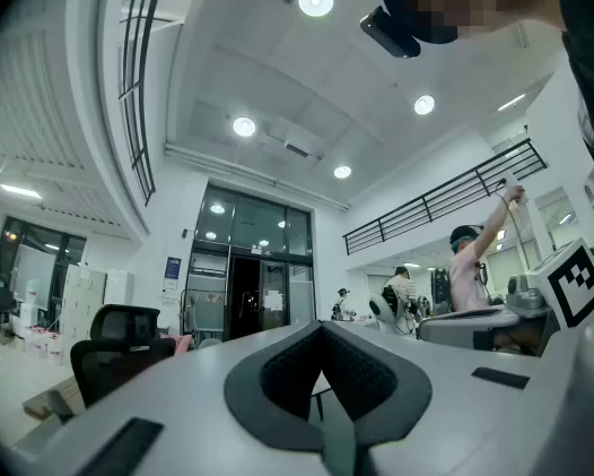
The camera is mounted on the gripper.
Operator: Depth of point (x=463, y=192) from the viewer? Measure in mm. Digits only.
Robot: 2989
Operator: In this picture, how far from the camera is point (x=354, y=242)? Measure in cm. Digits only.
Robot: 603.6
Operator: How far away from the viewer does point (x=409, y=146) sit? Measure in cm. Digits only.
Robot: 444.8
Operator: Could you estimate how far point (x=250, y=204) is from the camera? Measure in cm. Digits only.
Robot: 537.7
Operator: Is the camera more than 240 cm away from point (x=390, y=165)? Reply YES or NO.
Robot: YES
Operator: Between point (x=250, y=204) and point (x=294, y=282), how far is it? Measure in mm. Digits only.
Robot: 2843
